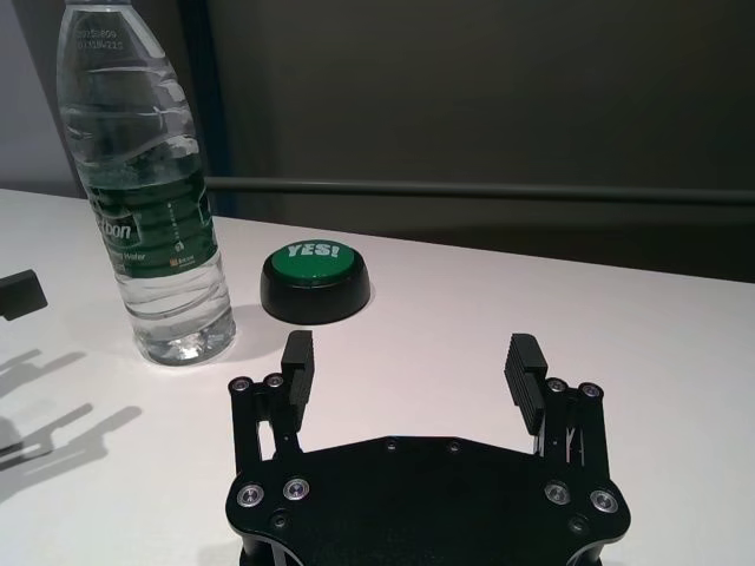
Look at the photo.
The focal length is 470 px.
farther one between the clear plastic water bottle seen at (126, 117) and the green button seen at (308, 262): the green button
